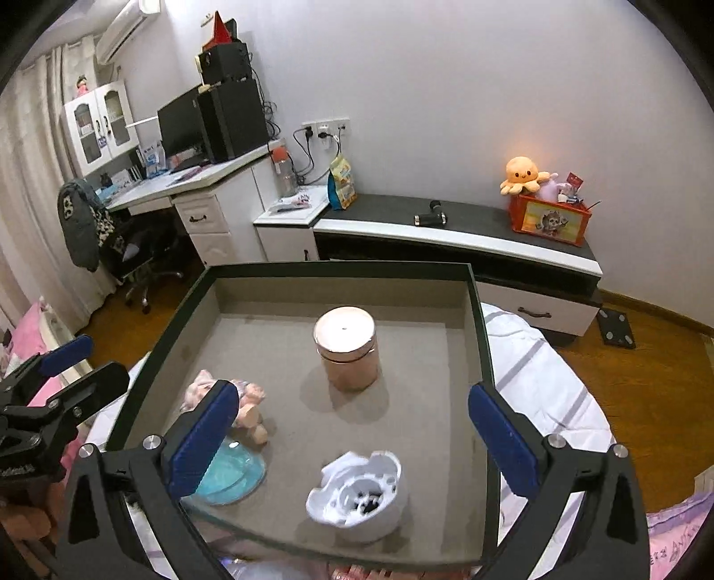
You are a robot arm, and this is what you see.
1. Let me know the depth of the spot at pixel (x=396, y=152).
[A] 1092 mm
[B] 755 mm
[A]
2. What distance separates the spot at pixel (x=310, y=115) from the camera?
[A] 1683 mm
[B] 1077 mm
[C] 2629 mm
[B]
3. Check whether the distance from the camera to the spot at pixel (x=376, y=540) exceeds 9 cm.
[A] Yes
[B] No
[A]
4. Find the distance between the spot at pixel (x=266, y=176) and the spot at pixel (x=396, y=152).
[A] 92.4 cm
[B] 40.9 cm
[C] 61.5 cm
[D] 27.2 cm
[C]
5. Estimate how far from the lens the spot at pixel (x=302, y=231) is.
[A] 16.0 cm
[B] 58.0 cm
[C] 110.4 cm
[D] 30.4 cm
[C]
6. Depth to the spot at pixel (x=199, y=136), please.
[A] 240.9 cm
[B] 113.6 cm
[B]
